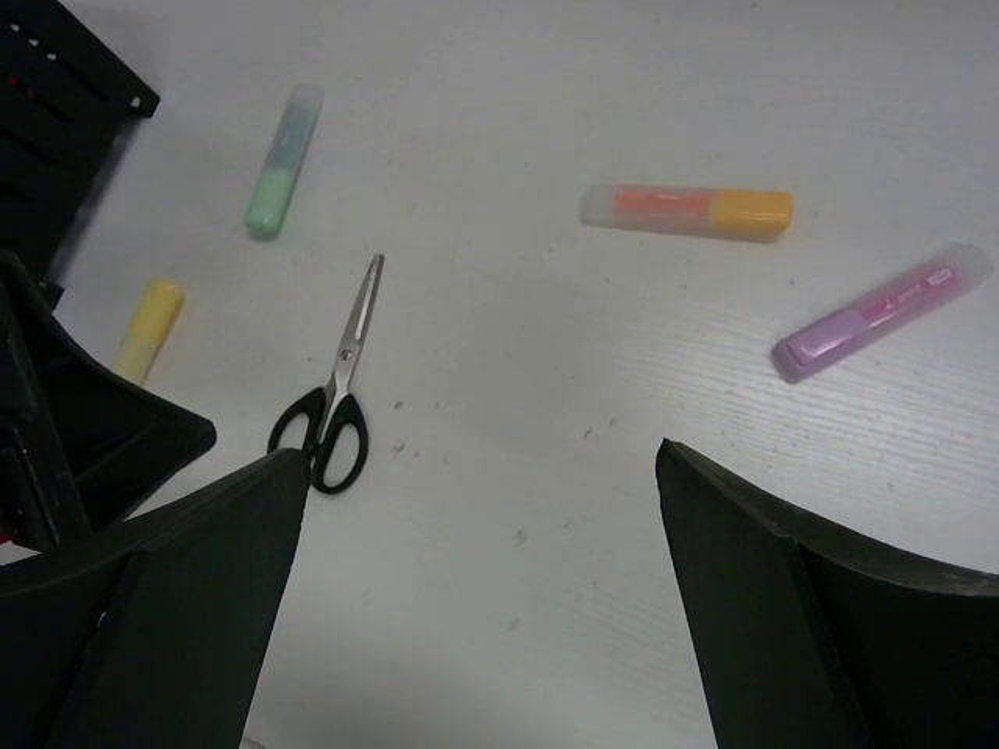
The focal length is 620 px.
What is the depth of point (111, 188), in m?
0.469
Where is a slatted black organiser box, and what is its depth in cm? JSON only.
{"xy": [71, 94], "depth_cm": 42.0}
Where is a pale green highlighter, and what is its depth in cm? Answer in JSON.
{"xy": [275, 186], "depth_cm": 42.0}
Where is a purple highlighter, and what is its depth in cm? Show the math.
Location: (962, 266)
Endpoints: (871, 291), (892, 329)
Size in pixels = √((892 - 871)² + (329 - 291)²) = 43 px
True size ≈ 2.3 cm
Depth = focal length × true size / size in pixels = 620 × 2.3 / 43 = 33.2 cm
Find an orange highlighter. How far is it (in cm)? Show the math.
Location: (740, 214)
Endpoints: (581, 206), (791, 216)
Size in pixels = √((791 - 581)² + (216 - 206)²) = 210 px
True size ≈ 12.1 cm
Depth = focal length × true size / size in pixels = 620 × 12.1 / 210 = 35.7 cm
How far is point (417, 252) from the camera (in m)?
0.401
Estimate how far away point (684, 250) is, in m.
0.366
